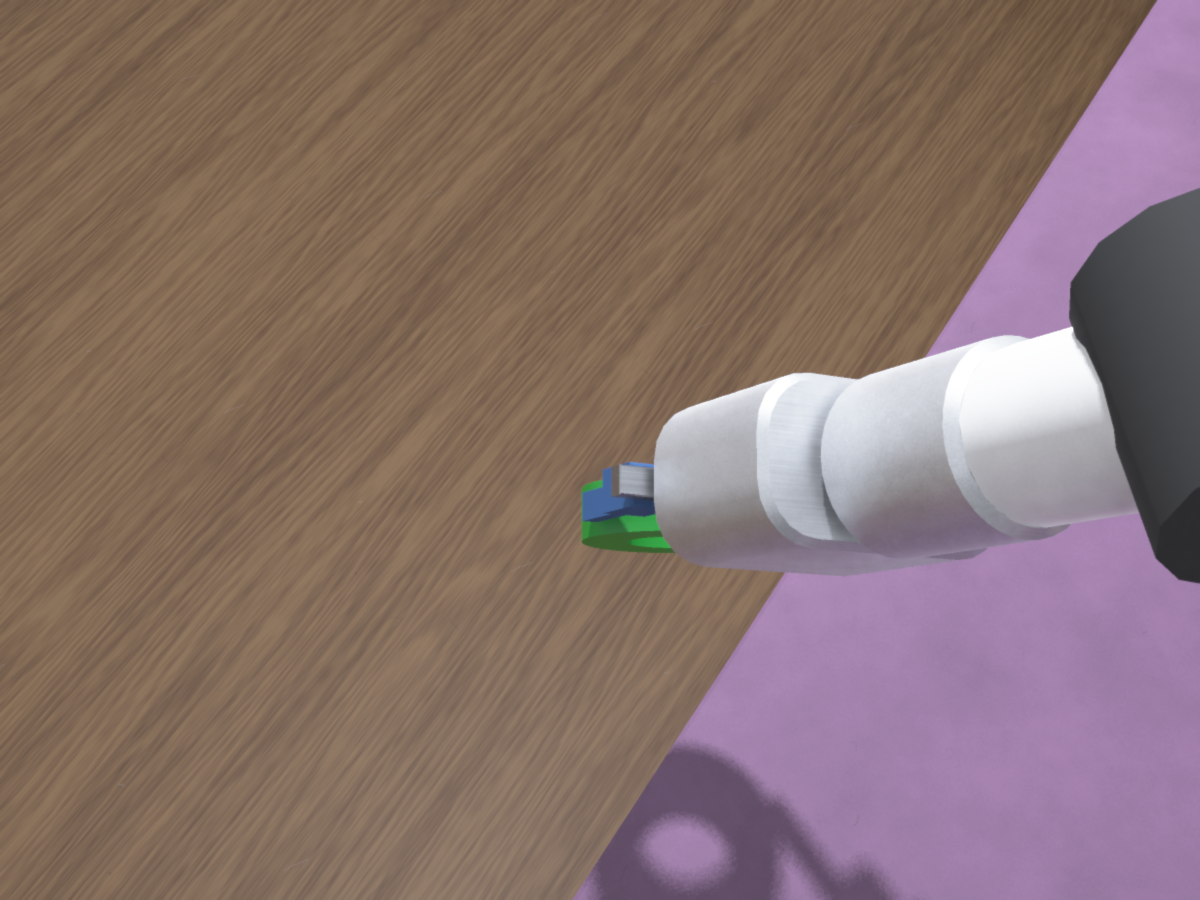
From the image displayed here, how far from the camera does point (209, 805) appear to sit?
153.6 centimetres

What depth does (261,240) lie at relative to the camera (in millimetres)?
1924

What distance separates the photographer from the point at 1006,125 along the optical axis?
2.040 meters

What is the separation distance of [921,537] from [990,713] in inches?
9.62

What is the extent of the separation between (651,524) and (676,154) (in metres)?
1.491

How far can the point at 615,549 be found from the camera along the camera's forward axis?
2.029 feet

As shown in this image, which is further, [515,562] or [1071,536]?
[515,562]

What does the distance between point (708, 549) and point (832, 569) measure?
48 millimetres

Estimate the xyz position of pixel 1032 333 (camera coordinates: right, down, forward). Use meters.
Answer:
(0.203, -0.055, 0.793)

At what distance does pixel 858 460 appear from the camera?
464mm

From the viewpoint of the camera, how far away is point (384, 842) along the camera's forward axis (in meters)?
1.518

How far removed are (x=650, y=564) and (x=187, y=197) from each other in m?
0.723

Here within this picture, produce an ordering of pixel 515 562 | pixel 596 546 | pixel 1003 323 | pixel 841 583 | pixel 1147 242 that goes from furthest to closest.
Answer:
pixel 515 562 > pixel 1003 323 > pixel 841 583 > pixel 596 546 > pixel 1147 242

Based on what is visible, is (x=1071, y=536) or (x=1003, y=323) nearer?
(x=1071, y=536)

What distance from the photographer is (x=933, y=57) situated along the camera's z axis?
6.912 ft

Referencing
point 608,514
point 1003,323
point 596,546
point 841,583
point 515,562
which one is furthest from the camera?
point 515,562

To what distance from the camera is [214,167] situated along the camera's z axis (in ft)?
6.522

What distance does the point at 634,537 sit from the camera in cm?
58.4

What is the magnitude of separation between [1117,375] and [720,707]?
331 millimetres

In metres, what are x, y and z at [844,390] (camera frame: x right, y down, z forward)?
(0.071, -0.017, 0.491)

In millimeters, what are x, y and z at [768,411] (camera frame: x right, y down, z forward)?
(48, -11, 477)

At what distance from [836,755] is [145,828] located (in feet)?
3.331
